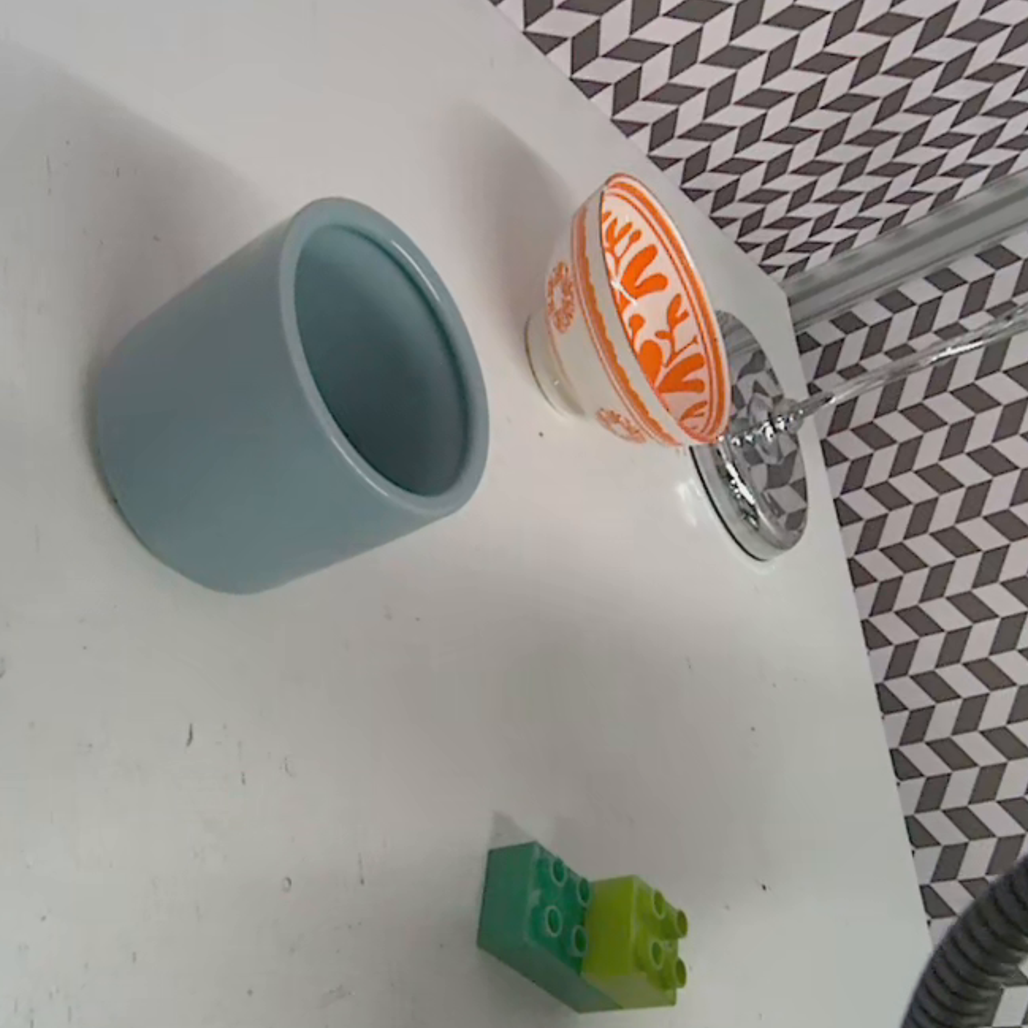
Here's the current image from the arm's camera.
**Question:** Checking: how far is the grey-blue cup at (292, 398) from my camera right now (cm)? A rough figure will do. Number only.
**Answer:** 24

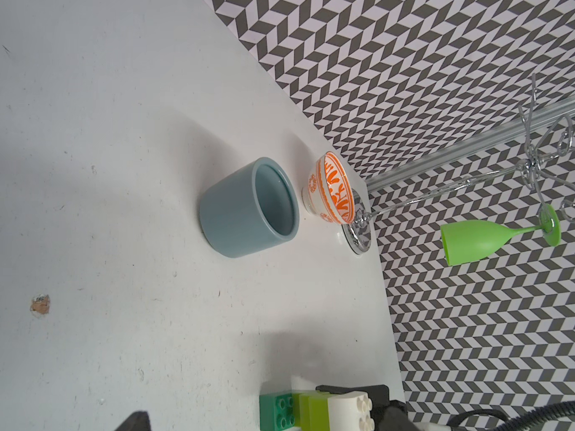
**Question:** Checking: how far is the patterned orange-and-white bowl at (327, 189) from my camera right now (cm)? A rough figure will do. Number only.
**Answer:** 43

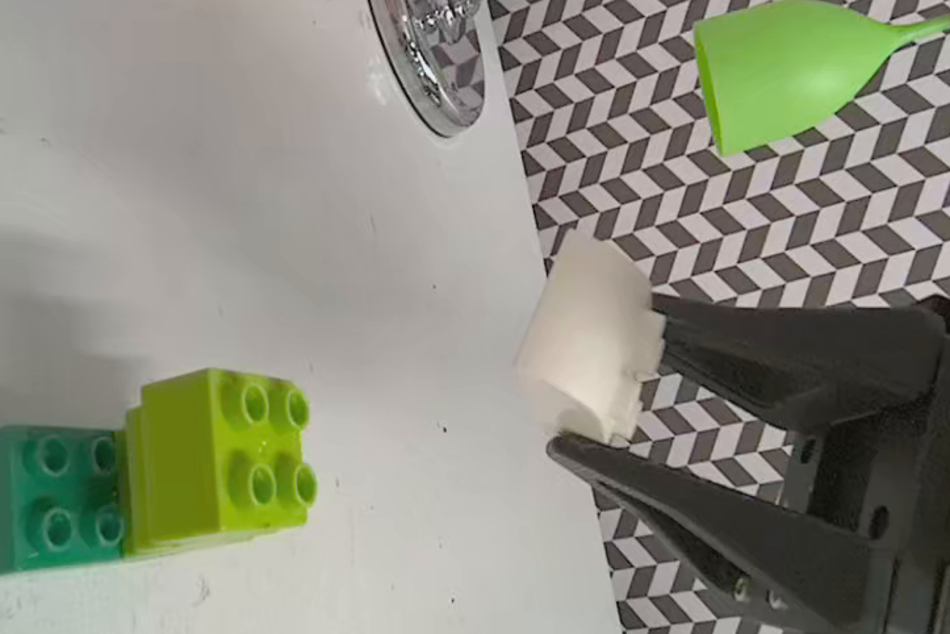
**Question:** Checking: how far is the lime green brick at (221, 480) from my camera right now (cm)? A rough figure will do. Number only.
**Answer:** 21

